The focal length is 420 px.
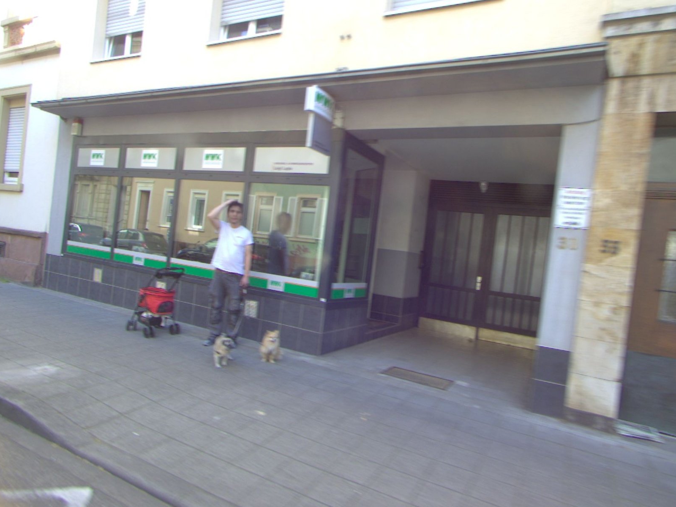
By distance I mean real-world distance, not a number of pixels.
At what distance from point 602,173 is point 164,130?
20.8 feet

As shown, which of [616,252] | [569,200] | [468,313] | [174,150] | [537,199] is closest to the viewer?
[616,252]

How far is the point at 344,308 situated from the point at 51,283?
6197 mm

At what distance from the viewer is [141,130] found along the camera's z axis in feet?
24.0

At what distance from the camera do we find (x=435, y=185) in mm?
8454

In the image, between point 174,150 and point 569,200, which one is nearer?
point 569,200

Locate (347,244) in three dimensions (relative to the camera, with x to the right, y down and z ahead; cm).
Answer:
(16, -14, 705)

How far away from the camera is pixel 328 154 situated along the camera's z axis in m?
5.20

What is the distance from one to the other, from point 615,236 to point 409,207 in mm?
4294

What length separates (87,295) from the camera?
783 centimetres

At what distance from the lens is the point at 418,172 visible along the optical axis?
7.84 metres

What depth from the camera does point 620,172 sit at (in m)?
3.78

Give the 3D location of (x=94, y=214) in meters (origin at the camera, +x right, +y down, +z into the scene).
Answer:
(-4.83, -0.74, 8.69)

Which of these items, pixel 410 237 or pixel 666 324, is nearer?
pixel 666 324

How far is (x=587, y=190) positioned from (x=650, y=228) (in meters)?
0.74

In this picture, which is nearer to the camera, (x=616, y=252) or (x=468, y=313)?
(x=616, y=252)

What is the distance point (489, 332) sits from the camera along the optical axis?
25.7ft

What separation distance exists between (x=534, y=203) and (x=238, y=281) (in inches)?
216

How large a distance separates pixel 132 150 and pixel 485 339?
7.15 meters

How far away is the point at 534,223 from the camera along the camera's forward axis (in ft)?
24.7

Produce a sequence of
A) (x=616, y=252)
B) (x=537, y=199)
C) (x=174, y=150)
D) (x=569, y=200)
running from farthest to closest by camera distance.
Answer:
(x=537, y=199) → (x=174, y=150) → (x=569, y=200) → (x=616, y=252)

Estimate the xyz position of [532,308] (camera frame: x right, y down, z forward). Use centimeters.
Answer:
(359, 98, 744)

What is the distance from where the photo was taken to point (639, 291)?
13.0 ft
